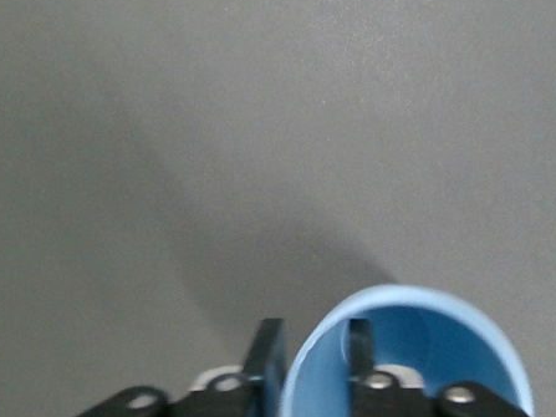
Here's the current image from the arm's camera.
The scene depth at the small light-blue plastic cup is 0.221 meters.
In the photo, the small light-blue plastic cup is found to the right of the gripper.
